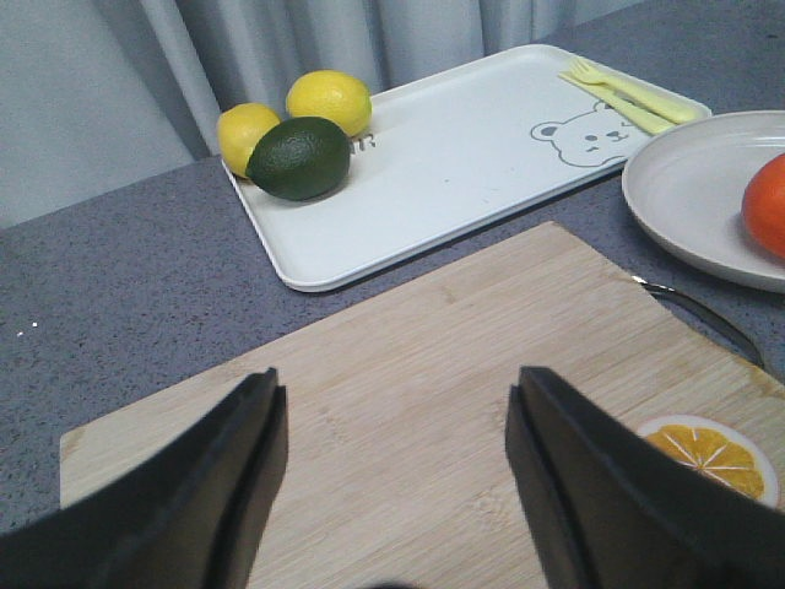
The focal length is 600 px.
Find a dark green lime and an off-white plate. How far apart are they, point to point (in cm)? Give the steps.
Dark green lime: at (298, 162), depth ≈ 46.7 cm
Off-white plate: at (685, 180), depth ≈ 43.9 cm
Offset across the image ≈ 28.6 cm
Depth offset = 46.7 − 43.9 = 2.8 cm
Total distance = √(offset across the image² + depth offset²) = √(28.6² + 2.8²) = 28.7 cm
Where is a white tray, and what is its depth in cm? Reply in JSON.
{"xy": [470, 144], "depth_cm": 53.8}
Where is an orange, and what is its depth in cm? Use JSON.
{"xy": [764, 195], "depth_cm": 34.9}
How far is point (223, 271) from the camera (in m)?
0.452
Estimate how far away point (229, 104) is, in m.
0.623
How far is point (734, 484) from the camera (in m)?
0.247
